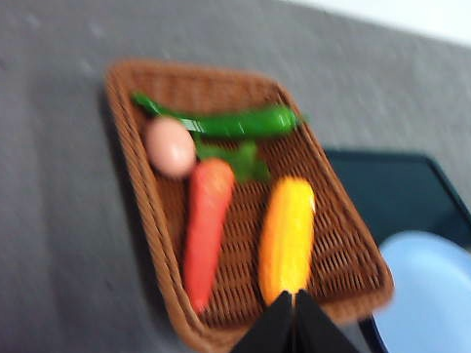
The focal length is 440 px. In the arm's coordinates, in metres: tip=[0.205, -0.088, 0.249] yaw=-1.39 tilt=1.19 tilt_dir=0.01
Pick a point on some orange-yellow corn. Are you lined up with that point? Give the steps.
Orange-yellow corn: pixel (287, 239)
Where the gripper would land, going straight down: below the picture
Gap right in the picture ≈ 0.065 m
Gap up in the picture ≈ 0.177 m
Picture right, in the arm's axes = (cos(yaw), sin(yaw)) = (cos(-1.39), sin(-1.39)) = (0.180, -0.984)
Picture up, in the arm's axes = (-sin(yaw), cos(yaw)) = (0.984, 0.180)
Move = gap right × picture right + gap up × picture up = 0.065 × (0.180, -0.984) + 0.177 × (0.984, 0.180) = (0.186, -0.032) m
New position = tip + move = (0.205, -0.088) + (0.186, -0.032) = (0.391, -0.120) m
Length of the move = √(0.186² + (-0.032)²) = 0.189 m
Lined up (within 0.02 m)? 0.189 ≥ 0.02, so no
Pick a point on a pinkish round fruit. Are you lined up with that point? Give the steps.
Pinkish round fruit: pixel (170, 146)
Where the gripper would land, going straight down: below the picture
Gap right in the picture ≈ -0.050 m
Gap up in the picture ≈ 0.245 m
Picture right, in the arm's axes = (cos(yaw), sin(yaw)) = (cos(-1.39), sin(-1.39)) = (0.180, -0.984)
Picture up, in the arm's axes = (-sin(yaw), cos(yaw)) = (0.984, 0.180)
Move = gap right × picture right + gap up × picture up = -0.050 × (0.180, -0.984) + 0.245 × (0.984, 0.180) = (0.232, 0.093) m
New position = tip + move = (0.205, -0.088) + (0.232, 0.093) = (0.437, 0.005) m
Length of the move = √(0.232² + 0.093²) = 0.250 m
Lined up (within 0.02 m)? 0.250 ≥ 0.02, so no
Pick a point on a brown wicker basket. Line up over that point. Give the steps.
Brown wicker basket: pixel (350, 253)
Where the gripper would land, going straight down: below the picture
Gap right in the picture ≈ 0.131 m
Gap up in the picture ≈ 0.189 m
Picture right, in the arm's axes = (cos(yaw), sin(yaw)) = (cos(-1.39), sin(-1.39)) = (0.180, -0.984)
Picture up, in the arm's axes = (-sin(yaw), cos(yaw)) = (0.984, 0.180)
Move = gap right × picture right + gap up × picture up = 0.131 × (0.180, -0.984) + 0.189 × (0.984, 0.180) = (0.210, -0.095) m
New position = tip + move = (0.205, -0.088) + (0.210, -0.095) = (0.415, -0.183) m
Length of the move = √(0.210² + (-0.095)²) = 0.230 m
Lined up already (within 0.02 m)? 0.230 ≥ 0.02, so no
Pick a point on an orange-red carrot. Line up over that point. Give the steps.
Orange-red carrot: pixel (206, 226)
Where the gripper would land, going straight down: below the picture
Gap right in the picture ≈ -0.003 m
Gap up in the picture ≈ 0.176 m
Picture right, in the arm's axes = (cos(yaw), sin(yaw)) = (cos(-1.39), sin(-1.39)) = (0.180, -0.984)
Picture up, in the arm's axes = (-sin(yaw), cos(yaw)) = (0.984, 0.180)
Move = gap right × picture right + gap up × picture up = -0.003 × (0.180, -0.984) + 0.176 × (0.984, 0.180) = (0.173, 0.035) m
New position = tip + move = (0.205, -0.088) + (0.173, 0.035) = (0.378, -0.053) m
Length of the move = √(0.173² + 0.035²) = 0.177 m
Lined up already (within 0.02 m)? 0.177 ≥ 0.02, so no
